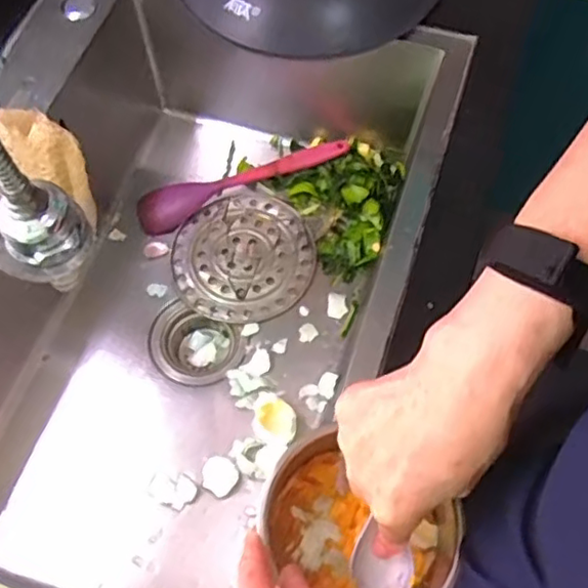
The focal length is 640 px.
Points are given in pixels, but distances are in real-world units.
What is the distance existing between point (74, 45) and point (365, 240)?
373 mm

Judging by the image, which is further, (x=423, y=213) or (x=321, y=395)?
(x=321, y=395)

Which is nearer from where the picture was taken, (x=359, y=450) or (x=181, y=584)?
(x=359, y=450)

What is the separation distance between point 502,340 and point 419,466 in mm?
81

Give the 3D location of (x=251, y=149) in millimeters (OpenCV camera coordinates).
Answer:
(-55, -187, 833)

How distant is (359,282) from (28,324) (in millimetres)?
374

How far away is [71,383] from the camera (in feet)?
2.341

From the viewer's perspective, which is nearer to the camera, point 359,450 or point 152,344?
point 359,450

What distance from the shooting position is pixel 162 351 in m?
0.719

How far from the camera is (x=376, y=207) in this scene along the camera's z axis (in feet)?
2.497

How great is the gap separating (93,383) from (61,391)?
39mm

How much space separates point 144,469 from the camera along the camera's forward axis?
664 millimetres

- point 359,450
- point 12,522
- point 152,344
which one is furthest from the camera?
point 152,344

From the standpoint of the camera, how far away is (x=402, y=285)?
539mm

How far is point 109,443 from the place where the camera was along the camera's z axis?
679 mm

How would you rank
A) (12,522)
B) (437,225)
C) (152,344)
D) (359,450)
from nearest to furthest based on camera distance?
1. (359,450)
2. (437,225)
3. (12,522)
4. (152,344)

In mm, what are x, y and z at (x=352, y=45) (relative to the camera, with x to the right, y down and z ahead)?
(58, -245, 642)

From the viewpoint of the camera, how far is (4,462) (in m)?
0.665

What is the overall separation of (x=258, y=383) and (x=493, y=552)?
381 millimetres

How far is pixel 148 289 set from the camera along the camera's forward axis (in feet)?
2.449

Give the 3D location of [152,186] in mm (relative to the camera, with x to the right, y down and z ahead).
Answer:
(-176, -133, 801)

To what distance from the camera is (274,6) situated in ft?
2.130

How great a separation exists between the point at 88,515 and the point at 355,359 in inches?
12.83
